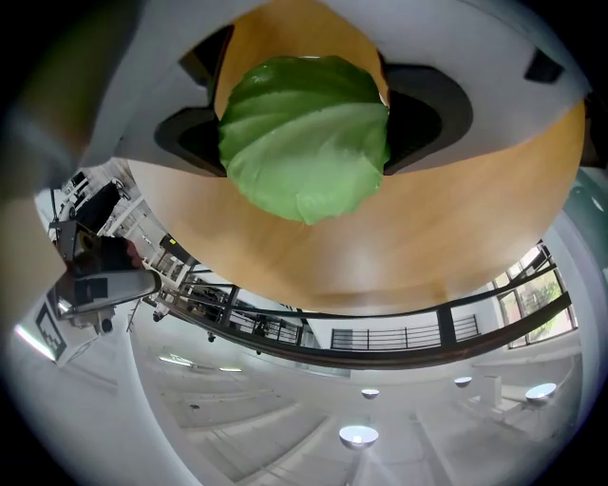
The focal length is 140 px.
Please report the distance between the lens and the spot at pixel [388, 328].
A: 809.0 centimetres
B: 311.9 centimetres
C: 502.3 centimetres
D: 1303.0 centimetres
C
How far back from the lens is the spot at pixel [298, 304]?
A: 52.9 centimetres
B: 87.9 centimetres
A
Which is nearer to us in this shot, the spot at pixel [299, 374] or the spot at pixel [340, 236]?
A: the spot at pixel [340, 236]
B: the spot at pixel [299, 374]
A
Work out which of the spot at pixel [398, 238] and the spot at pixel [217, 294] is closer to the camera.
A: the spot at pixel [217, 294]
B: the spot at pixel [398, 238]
B
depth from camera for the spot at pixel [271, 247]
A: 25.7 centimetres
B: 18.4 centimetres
A
